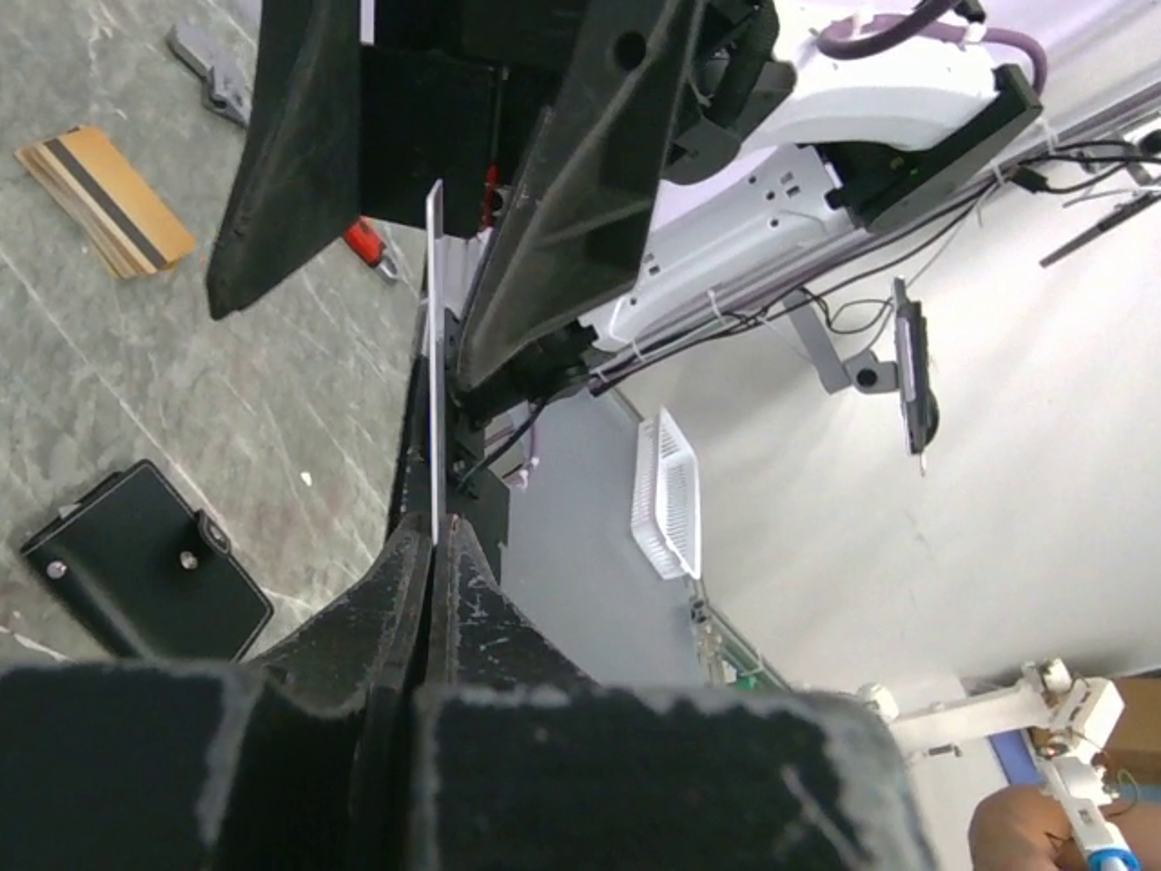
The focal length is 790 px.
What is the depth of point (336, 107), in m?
0.207
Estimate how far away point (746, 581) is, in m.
1.791
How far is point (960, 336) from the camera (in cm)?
121.7
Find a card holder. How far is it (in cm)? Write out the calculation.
Pixel: (131, 557)
Opposite edges: (94, 635), (214, 522)
Size in pixels = sqrt((214 - 94)^2 + (635 - 522)^2) = 165 px
Real size: about 7.9 cm
Distance = focal length * real size / size in pixels = 790 * 7.9 / 165 = 37.8 cm
